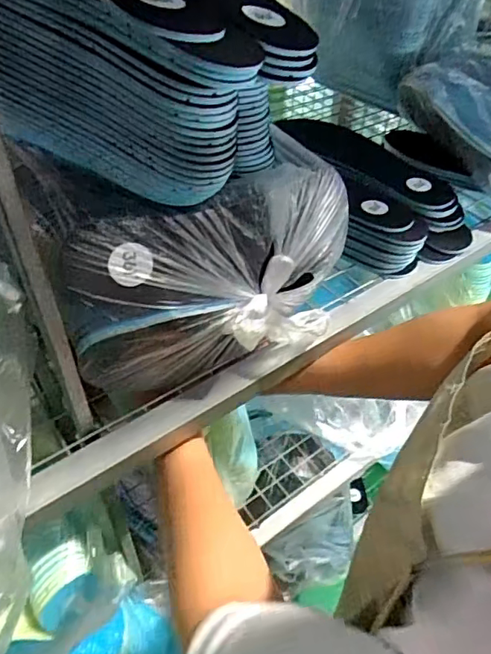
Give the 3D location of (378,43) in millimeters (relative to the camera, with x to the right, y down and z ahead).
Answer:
(193, -410, 717)

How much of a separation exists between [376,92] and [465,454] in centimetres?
66.6

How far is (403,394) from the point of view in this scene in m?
0.45

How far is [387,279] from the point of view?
50.9 cm

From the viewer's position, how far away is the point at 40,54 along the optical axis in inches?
12.39

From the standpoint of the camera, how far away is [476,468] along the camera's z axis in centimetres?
25.0

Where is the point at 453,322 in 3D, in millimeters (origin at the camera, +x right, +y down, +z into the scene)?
(168, -4, 412)

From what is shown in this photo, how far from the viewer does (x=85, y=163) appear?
0.34 meters

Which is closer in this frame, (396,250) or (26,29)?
(26,29)

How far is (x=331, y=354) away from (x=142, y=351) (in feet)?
0.61

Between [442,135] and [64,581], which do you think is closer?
[64,581]

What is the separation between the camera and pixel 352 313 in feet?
1.57

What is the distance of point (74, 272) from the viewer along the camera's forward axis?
0.32 metres

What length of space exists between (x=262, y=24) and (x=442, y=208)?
31.8 centimetres

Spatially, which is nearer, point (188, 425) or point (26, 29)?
point (26, 29)

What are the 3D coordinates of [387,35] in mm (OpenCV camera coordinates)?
(203, -417, 709)

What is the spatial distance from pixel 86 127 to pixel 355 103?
580mm

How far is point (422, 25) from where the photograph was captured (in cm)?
69.6

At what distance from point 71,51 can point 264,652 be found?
12.80 inches

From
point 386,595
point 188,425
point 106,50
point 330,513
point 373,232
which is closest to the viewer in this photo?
point 386,595

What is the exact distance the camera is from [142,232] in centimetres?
32.5

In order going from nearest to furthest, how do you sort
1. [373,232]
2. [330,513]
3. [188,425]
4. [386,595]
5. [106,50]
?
[386,595], [106,50], [188,425], [373,232], [330,513]

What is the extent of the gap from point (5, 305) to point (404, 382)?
0.31m
